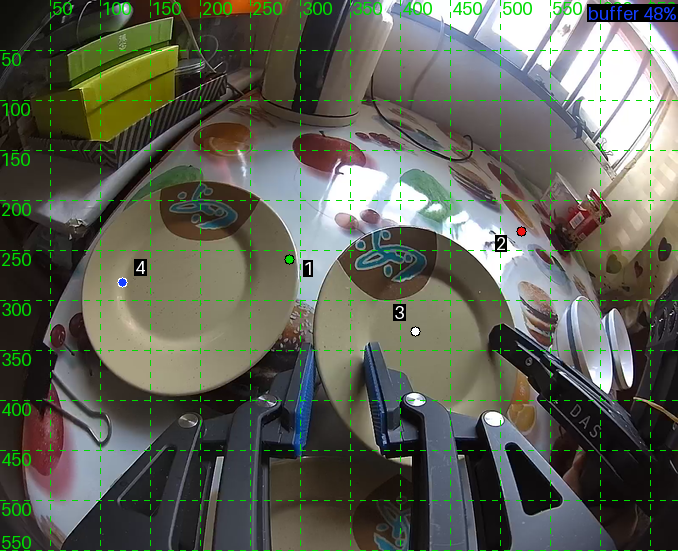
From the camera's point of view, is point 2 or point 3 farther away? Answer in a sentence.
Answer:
Comparing how far point 3 and point 2 are from the camera, the farther is point 2.
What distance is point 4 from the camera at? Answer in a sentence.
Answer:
In this image, the depth of point 4 is roughly 5.0 in.
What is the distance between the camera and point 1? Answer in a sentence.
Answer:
The camera is separated from point 1 by 6.2 in.
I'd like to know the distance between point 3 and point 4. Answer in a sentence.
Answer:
Point 3 and point 4 sit about 7.4 in from each other.
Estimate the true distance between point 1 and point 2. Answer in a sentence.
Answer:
The real-world distance between point 1 and point 2 is approximately 13.9 in.
